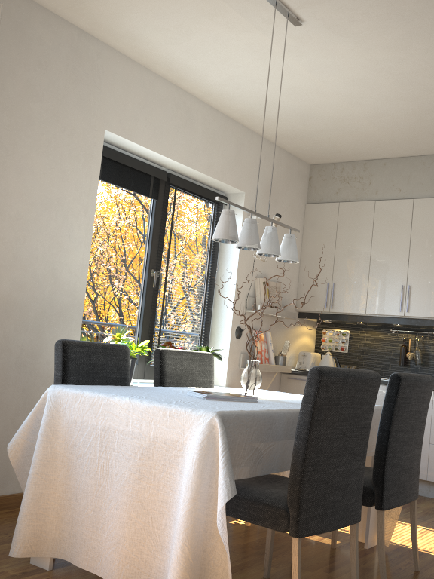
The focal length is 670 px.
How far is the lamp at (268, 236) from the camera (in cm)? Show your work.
Opposite edges: (276, 213), (275, 258)
True size ~ 36.5 cm
Apparent size = sqrt((276 - 275)**2 + (258 - 213)**2) = 45 px
Distance from the camera = focal length * true size / apparent size = 670 * 36.5 / 45 = 543.4 cm
